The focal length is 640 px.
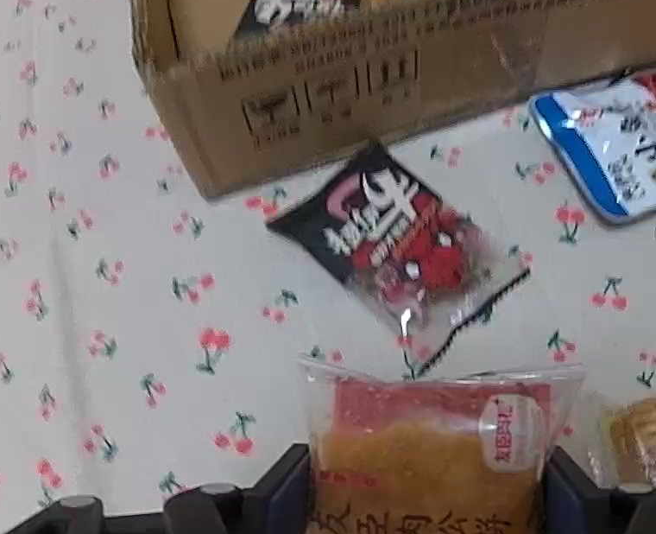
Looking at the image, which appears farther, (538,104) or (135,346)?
(538,104)

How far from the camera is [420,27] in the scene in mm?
223

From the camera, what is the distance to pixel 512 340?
9.10 inches

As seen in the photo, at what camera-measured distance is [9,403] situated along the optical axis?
0.24m

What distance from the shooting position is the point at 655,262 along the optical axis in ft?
0.78

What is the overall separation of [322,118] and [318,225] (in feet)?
0.14

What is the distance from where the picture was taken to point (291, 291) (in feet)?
0.82

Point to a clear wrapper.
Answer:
(432, 503)

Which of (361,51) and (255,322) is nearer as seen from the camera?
(361,51)

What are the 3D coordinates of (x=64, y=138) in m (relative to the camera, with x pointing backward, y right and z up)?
(-0.306, -0.136, 0.066)

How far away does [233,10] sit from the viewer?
12.21 inches

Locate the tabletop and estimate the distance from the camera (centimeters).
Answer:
(5, 262), 27.5 centimeters

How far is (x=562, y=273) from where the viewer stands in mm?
242

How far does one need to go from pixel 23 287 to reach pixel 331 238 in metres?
0.14

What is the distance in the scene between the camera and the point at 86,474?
0.738 ft

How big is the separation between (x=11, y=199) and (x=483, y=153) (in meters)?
0.23

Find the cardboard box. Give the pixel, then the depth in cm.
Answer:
(436, 45), 23.3 cm

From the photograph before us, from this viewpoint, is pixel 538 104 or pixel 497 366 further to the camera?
pixel 538 104

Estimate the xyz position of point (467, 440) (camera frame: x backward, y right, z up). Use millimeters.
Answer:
(-141, 31, -40)

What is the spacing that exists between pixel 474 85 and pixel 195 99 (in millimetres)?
117
